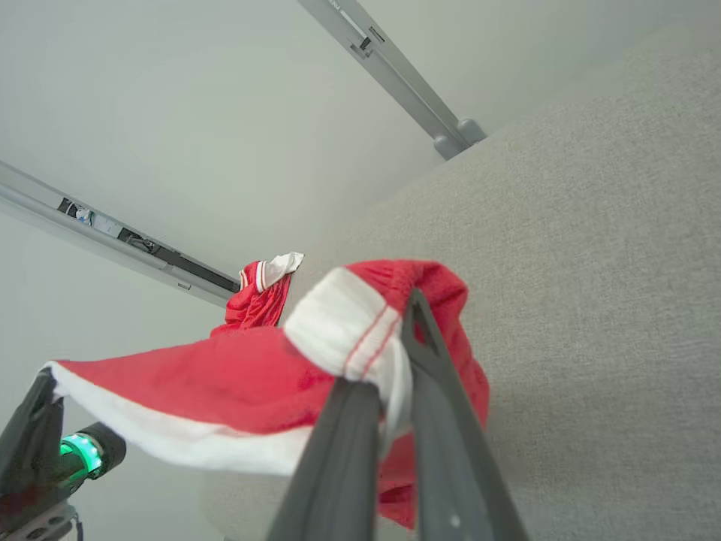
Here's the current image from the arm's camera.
Q1. Which sits further from the lens, the spot at (691, 501) or the spot at (79, 297)?
Options: the spot at (691, 501) | the spot at (79, 297)
A1. the spot at (79, 297)

Q2. Which sits further from the lens, the spot at (510, 64) or the spot at (702, 475)?
Options: the spot at (702, 475) | the spot at (510, 64)
A2. the spot at (510, 64)

Q3. Which sits further from the lens, the spot at (167, 194) or the spot at (558, 466)?
Options: the spot at (167, 194) | the spot at (558, 466)
A3. the spot at (167, 194)

Q4. If you stretched a string from the spot at (558, 466) straight to the spot at (510, 64), how long would it be?
Options: 709 millimeters | 1283 millimeters
A4. 709 millimeters

Q5. I need the actual distance from the spot at (167, 194) to the spot at (702, 475), not the on-screen one.
Options: 2562 millimeters | 1232 millimeters
A5. 1232 millimeters

